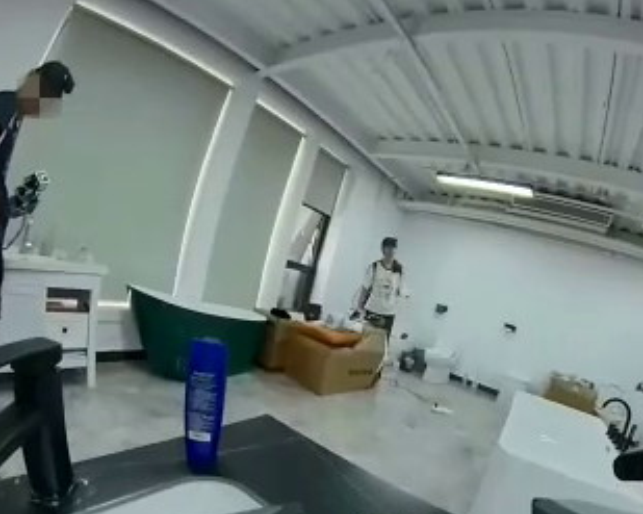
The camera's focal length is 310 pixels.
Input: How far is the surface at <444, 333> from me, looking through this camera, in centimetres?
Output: The surface at <444, 333> sits about 453.0 centimetres away.
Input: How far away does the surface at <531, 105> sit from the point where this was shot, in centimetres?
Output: About 230.8 centimetres from the camera.
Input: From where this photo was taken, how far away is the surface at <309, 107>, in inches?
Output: Roughly 137.5 inches from the viewpoint.
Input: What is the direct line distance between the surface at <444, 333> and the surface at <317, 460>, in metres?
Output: Roughly 4.561 metres.
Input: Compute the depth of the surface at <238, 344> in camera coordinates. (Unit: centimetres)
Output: Close to 276.8 centimetres.
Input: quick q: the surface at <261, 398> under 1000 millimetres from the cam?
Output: no
